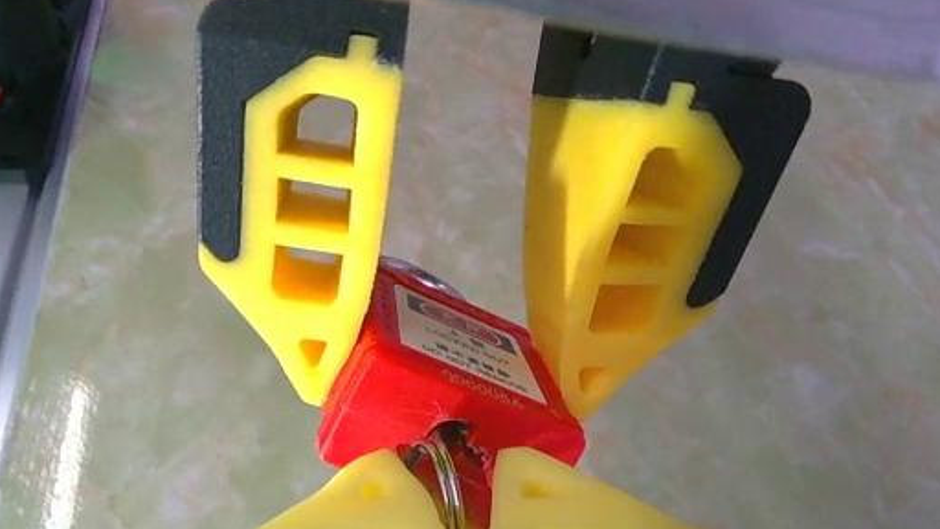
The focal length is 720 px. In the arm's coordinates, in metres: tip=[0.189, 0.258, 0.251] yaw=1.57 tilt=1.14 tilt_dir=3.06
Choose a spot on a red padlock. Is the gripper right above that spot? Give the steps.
Red padlock: pixel (437, 359)
Going straight down, the gripper lands at: (470, 492)
Offset right in the picture ~ -0.003 m
Offset up in the picture ~ 0.022 m
Picture right, in the arm's axes = (cos(yaw), sin(yaw)) = (cos(1.57), sin(1.57)) = (0.001, 1.000)
Picture up, in the arm's axes = (-sin(yaw), cos(yaw)) = (-1.000, 0.001)
Move = offset right * picture right + offset up * picture up = -0.003 * (0.001, 1.000) + 0.022 * (-1.000, 0.001) = (-0.022, -0.003) m
Target = tip + move = (0.189, 0.258) + (-0.022, -0.003) = (0.167, 0.255) m
Distance to move = sqrt((-0.022)**2 + (-0.003)**2) = 0.022 m
Lined up (within 0.02 m)? 0.022 >= 0.02, so no
